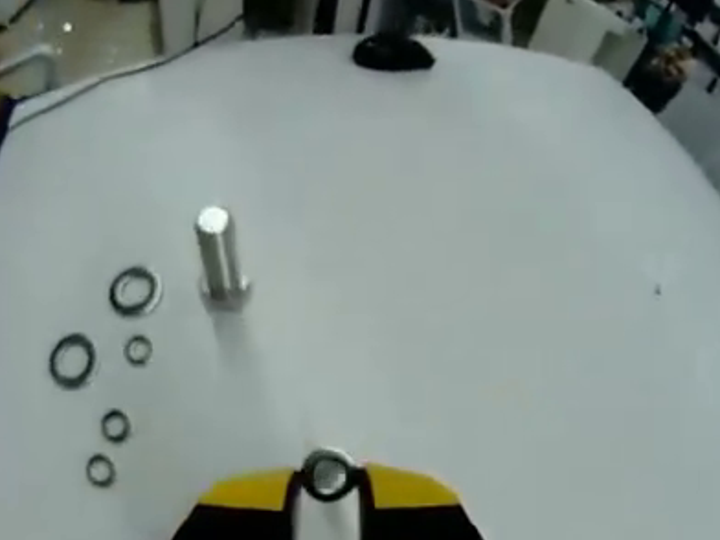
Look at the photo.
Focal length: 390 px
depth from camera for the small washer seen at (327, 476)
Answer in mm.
121
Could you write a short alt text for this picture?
A gripper with yellow and black jaws holds a metal ring over a white table with a metal bolt and several loose rings.
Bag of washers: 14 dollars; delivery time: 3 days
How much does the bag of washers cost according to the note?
14 dollars
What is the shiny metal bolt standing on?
The bolt is standing on the white table.
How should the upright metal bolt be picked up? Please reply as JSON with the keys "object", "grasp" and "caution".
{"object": "upright metal bolt", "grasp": "close the jaws around the sides of the shaft and lift straight up", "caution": "avoid bumping it, as it could tip over"}
